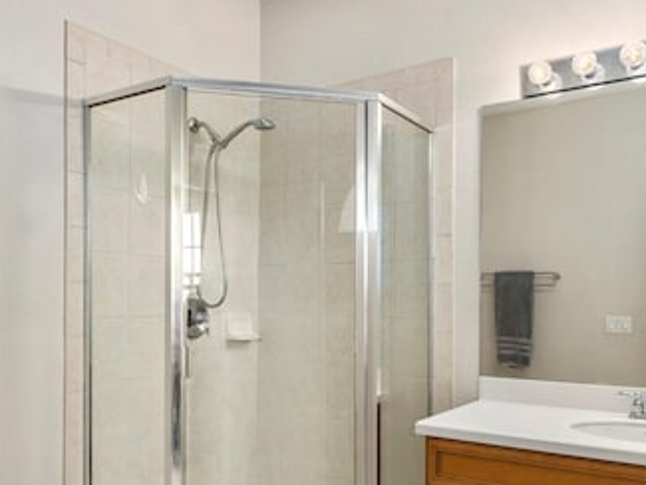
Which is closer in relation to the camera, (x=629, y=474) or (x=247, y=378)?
(x=629, y=474)

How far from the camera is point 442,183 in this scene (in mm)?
2556

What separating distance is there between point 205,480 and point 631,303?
63.9 inches

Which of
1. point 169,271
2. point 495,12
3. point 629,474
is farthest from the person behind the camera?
point 495,12

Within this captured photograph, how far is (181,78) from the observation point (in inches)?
85.1

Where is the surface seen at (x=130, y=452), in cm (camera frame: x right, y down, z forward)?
(-70, 76, 222)

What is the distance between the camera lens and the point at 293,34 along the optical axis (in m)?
3.10

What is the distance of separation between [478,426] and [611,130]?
1149mm

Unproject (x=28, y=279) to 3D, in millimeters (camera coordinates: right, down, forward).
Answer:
(-974, 129, 2102)

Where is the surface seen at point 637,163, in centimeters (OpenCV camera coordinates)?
(108, -26, 215)

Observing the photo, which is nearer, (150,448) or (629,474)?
(629,474)

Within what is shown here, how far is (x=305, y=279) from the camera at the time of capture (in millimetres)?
2435

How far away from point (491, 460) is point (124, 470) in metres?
1.32

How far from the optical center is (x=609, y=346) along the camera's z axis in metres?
2.12

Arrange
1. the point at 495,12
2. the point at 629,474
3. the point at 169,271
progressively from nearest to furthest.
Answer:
the point at 629,474, the point at 169,271, the point at 495,12

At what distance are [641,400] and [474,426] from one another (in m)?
0.62

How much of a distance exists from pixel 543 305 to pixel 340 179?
88 cm

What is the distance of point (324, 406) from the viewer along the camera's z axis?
2365mm

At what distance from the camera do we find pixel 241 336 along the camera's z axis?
94.6 inches

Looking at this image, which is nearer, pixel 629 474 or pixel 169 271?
pixel 629 474

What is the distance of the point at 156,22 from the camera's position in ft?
8.72

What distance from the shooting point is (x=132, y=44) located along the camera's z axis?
2.55 metres

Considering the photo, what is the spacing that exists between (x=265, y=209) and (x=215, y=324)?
49 cm
